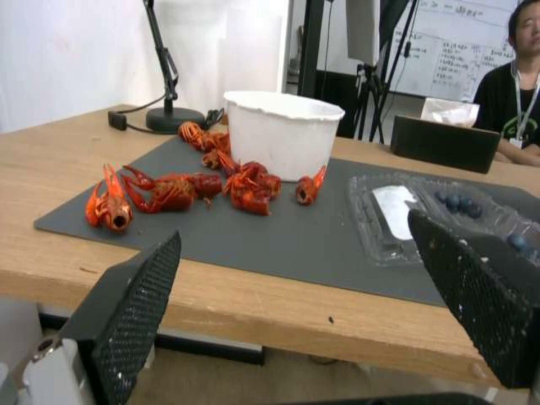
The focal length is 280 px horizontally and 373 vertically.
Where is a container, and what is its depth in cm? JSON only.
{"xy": [280, 131], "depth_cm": 42.8}
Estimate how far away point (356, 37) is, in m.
1.451
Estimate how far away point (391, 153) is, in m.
0.745
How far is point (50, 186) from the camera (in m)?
0.378
